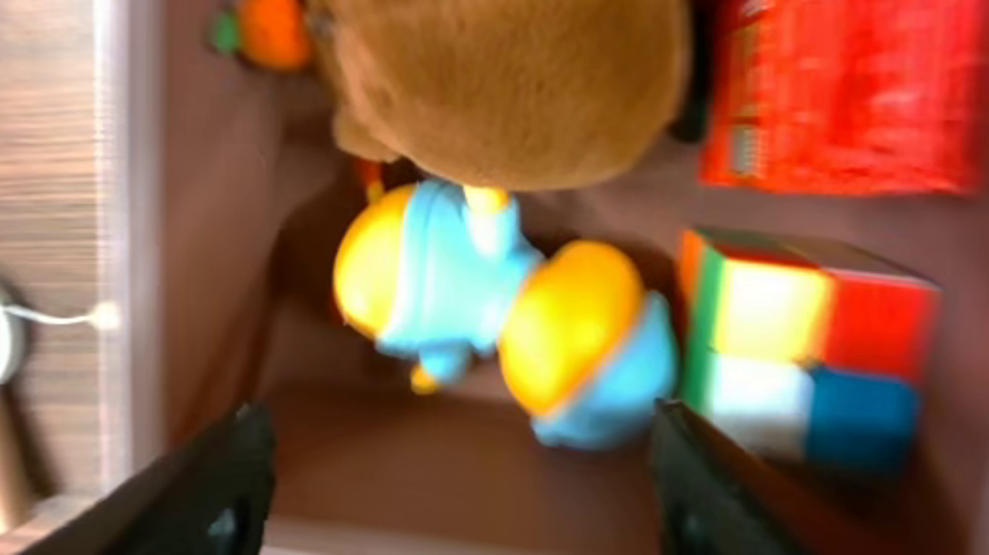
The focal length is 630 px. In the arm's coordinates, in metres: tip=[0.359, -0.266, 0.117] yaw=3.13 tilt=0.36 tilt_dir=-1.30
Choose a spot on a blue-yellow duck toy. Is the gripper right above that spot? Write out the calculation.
Blue-yellow duck toy: pixel (454, 293)
Going straight down, the gripper lands at: (494, 297)
Error right in the picture ≈ -0.011 m
Error up in the picture ≈ 0.002 m
Picture right, in the arm's axes = (cos(yaw), sin(yaw)) = (cos(3.13), sin(3.13)) = (-1.000, 0.012)
Picture up, in the arm's axes = (-sin(yaw), cos(yaw)) = (-0.012, -1.000)
Move = error right × picture right + error up × picture up = -0.011 × (-1.000, 0.012) + 0.002 × (-0.012, -1.000) = (0.011, -0.002) m
Goal = tip + move = (0.359, -0.266) + (0.011, -0.002) = (0.370, -0.268) m
Length of the move = √(0.011² + (-0.002)²) = 0.011 m
Lined up (within 0.02 m)? 0.011 < 0.02, so yes
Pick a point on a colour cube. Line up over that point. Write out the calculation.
Colour cube: pixel (811, 313)
Going straight down, the gripper lands at: (494, 297)
Error right in the picture ≈ 0.079 m
Error up in the picture ≈ 0.002 m
Picture right, in the arm's axes = (cos(yaw), sin(yaw)) = (cos(3.13), sin(3.13)) = (-1.000, 0.012)
Picture up, in the arm's axes = (-sin(yaw), cos(yaw)) = (-0.012, -1.000)
Move = error right × picture right + error up × picture up = 0.079 × (-1.000, 0.012) + 0.002 × (-0.012, -1.000) = (-0.079, -0.001) m
Goal = tip + move = (0.359, -0.266) + (-0.079, -0.001) = (0.280, -0.267) m
Length of the move = √((-0.079)² + (-0.001)²) = 0.079 m
Lined up before moving (within 0.02 m)? 0.079 ≥ 0.02, so no
